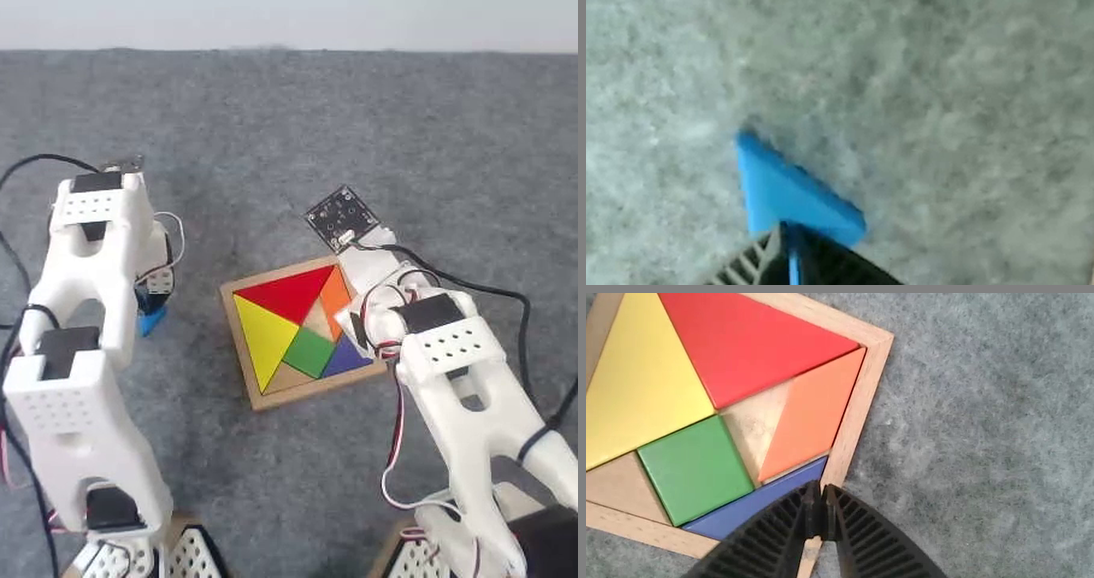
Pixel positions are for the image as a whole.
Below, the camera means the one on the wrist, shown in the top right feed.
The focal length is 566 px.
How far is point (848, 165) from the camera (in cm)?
11.3
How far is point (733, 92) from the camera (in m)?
0.103
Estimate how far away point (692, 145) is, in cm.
10.9
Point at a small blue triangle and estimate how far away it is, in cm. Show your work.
Location: (788, 188)
Edge pixels: (766, 231), (808, 173)
Span in pixels = √((808 - 766)² + (231 - 173)²) = 72 px
Physical span ≈ 1.5 cm
Distance from the camera = focal length × physical span / span in pixels = 566 × 1.5 / 72 = 11.8 cm
